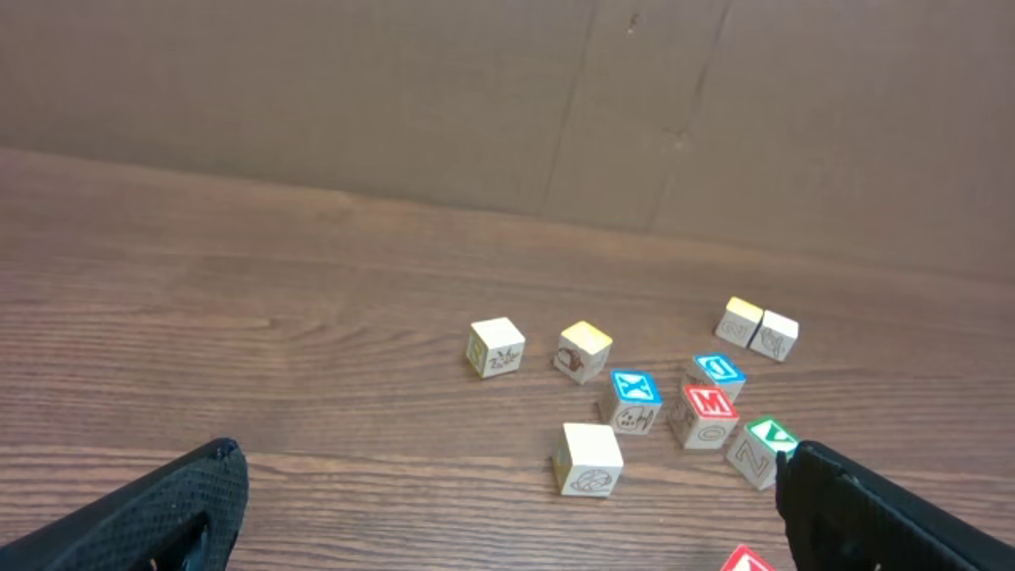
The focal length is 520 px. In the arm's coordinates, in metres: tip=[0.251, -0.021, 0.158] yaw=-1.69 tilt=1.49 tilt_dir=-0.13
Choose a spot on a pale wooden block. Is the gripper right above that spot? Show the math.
Pale wooden block: at (587, 459)
Spot straight below the gripper: below the image
Error right in the image ≈ 0.074 m
Error up in the image ≈ 0.133 m
Image right, in the arm's axes = (cos(yaw), sin(yaw)) = (cos(-1.69), sin(-1.69)) = (-0.119, -0.993)
Image up, in the arm's axes = (-sin(yaw), cos(yaw)) = (0.993, -0.119)
Move = error right * image right + error up * image up = 0.074 * (-0.119, -0.993) + 0.133 * (0.993, -0.119) = (0.123, -0.089) m
New position = tip + move = (0.251, -0.021) + (0.123, -0.089) = (0.374, -0.110) m
Distance to move = sqrt(0.123^2 + (-0.089)^2) = 0.152 m
Lined up (within 0.02 m)? 0.152 >= 0.02, so no
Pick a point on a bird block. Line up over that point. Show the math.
Bird block: at (631, 398)
Spot straight below the gripper: below the image
Error right in the image ≈ 0.110 m
Error up in the image ≈ 0.188 m
Image right, in the arm's axes = (cos(yaw), sin(yaw)) = (cos(-1.69), sin(-1.69)) = (-0.119, -0.993)
Image up, in the arm's axes = (-sin(yaw), cos(yaw)) = (0.993, -0.119)
Move = error right * image right + error up * image up = 0.110 * (-0.119, -0.993) + 0.188 * (0.993, -0.119) = (0.174, -0.132) m
New position = tip + move = (0.251, -0.021) + (0.174, -0.132) = (0.425, -0.153) m
Distance to move = sqrt(0.174^2 + (-0.132)^2) = 0.218 m
Lined up to begin with (within 0.02 m)? 0.218 >= 0.02, so no
